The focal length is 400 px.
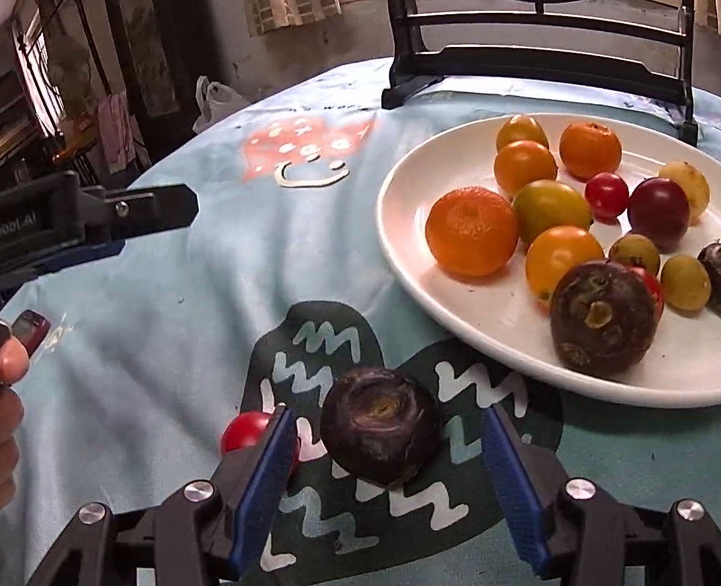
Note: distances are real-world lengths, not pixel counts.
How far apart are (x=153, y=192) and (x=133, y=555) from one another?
121 mm

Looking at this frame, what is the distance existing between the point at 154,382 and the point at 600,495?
215 millimetres

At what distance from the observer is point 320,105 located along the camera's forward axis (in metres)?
0.49

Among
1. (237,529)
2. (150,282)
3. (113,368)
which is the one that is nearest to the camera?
(237,529)

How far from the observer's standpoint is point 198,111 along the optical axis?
1.34 meters

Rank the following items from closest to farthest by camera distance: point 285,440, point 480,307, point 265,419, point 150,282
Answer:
point 285,440
point 265,419
point 480,307
point 150,282

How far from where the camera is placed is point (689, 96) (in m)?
0.26

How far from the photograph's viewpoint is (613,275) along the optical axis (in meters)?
0.12

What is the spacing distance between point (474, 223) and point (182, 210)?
0.411 feet

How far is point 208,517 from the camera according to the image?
2.69 inches

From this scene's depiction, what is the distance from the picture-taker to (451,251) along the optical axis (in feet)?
0.58

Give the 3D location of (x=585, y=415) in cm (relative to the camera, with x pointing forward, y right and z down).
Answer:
(13.0, 8.7, 4.7)

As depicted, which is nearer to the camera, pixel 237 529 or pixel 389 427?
pixel 237 529

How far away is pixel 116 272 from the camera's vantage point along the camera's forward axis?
0.30 m

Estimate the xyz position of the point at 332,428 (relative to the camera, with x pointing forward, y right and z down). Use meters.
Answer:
(0.131, -0.010, 0.046)

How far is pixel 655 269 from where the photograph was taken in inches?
5.78

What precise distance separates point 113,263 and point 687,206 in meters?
0.43

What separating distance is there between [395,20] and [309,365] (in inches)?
17.08

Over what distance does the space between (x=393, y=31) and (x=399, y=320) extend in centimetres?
40.4

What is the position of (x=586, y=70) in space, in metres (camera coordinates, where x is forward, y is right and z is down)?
(0.340, 0.246, -0.256)

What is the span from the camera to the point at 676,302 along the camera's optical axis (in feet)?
0.46

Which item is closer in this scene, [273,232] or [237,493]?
[237,493]

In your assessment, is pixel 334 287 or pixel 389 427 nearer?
pixel 389 427
